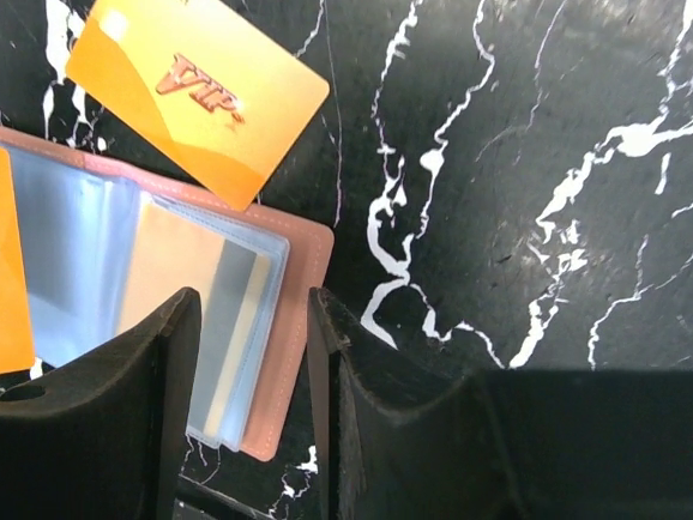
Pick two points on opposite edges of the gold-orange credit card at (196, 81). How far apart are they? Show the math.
True size ≈ 8.5 cm
Opposite edges: (95, 4), (286, 150)
Apparent size = sqrt((286 - 95)^2 + (150 - 4)^2) = 240 px
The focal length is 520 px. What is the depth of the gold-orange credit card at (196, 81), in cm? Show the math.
Distance from the camera = focal length * true size / apparent size = 520 * 8.5 / 240 = 18.4 cm
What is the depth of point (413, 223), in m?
0.174
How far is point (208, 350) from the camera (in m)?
0.201
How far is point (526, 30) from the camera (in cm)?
14.6
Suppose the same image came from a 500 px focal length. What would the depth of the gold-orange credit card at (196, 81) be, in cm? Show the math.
Distance from the camera = focal length * true size / apparent size = 500 * 8.5 / 240 = 17.7 cm
